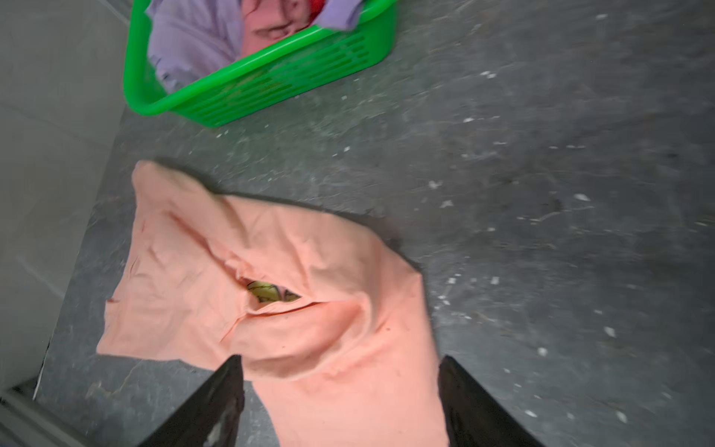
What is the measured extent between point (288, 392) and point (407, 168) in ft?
0.85

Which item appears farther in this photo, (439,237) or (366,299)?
(439,237)

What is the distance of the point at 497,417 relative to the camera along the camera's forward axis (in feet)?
0.22

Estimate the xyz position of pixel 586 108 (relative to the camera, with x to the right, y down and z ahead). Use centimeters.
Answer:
(22.9, -10.1, 23.5)

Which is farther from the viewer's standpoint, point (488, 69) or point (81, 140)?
point (81, 140)

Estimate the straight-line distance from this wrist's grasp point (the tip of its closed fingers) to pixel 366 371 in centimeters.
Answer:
17.0

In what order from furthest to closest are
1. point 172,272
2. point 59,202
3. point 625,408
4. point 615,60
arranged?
point 59,202
point 172,272
point 615,60
point 625,408

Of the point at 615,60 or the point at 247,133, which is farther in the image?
the point at 247,133

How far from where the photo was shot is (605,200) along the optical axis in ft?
0.71

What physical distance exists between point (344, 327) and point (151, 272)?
11.78 inches

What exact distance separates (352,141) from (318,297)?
0.576 feet

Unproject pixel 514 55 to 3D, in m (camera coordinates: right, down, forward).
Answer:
(0.182, -0.167, 0.265)

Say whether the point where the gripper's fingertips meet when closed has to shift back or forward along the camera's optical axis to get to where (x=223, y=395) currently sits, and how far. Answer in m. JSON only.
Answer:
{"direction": "back", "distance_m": 0.023}

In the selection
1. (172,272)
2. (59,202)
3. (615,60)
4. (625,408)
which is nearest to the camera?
(625,408)

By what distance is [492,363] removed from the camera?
21.8 cm

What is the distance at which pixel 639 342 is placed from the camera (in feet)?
0.63

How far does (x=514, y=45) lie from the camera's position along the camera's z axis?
267mm

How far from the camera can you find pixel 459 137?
0.873 feet

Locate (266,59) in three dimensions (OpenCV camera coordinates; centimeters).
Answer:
(-7.7, -15.5, 25.2)

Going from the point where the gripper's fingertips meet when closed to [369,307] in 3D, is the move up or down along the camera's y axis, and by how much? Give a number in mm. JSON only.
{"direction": "down", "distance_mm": 22}

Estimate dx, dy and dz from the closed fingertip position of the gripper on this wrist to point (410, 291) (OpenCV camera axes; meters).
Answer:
(0.066, 0.011, 0.147)

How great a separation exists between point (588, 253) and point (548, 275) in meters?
0.04

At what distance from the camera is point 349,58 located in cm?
28.8

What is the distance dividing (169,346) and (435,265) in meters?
0.34

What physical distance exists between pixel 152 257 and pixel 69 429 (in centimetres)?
25.9

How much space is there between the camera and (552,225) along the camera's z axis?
0.737ft

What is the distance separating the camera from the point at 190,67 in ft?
1.01
